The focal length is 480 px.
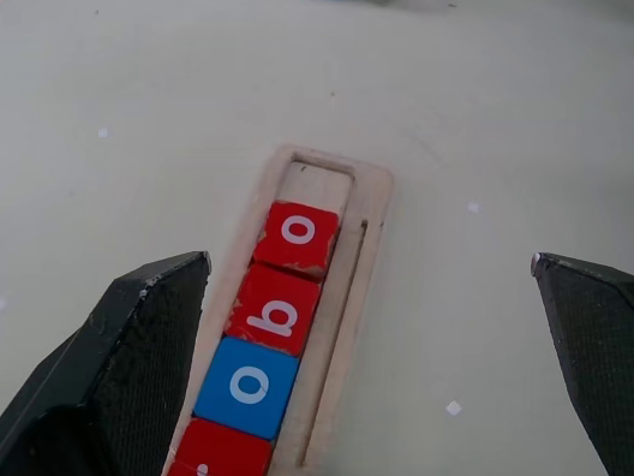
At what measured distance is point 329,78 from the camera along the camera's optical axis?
0.260 metres

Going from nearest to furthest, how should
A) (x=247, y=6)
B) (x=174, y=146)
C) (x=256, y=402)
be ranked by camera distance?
(x=256, y=402)
(x=174, y=146)
(x=247, y=6)

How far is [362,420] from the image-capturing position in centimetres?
18.0

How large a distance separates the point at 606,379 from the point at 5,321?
207 mm

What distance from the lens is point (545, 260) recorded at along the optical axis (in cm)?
9.8

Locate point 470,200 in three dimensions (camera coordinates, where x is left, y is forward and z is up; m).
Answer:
(-0.074, 0.229, 0.018)

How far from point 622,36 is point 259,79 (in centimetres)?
23.4

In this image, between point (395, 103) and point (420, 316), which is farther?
point (395, 103)

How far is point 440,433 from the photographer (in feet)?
0.588

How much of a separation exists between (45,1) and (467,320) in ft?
0.953

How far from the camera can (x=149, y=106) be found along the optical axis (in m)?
0.244

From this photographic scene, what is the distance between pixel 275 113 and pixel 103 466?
20.8 cm

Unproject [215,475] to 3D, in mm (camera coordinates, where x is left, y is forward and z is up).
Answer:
(34, 160, -80)

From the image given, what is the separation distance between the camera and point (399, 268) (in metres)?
0.211

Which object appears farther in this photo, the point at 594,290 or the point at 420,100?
the point at 420,100

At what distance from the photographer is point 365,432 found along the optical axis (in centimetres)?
17.9

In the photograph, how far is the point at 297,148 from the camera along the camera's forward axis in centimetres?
23.4

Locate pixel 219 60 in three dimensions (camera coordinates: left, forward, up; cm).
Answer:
(5.4, 26.1, 9.7)

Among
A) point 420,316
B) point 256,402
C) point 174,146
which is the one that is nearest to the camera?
point 256,402

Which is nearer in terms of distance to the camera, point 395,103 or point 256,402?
point 256,402

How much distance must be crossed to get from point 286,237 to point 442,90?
0.130 metres

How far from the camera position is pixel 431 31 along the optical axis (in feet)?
0.923

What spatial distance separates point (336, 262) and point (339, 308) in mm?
21
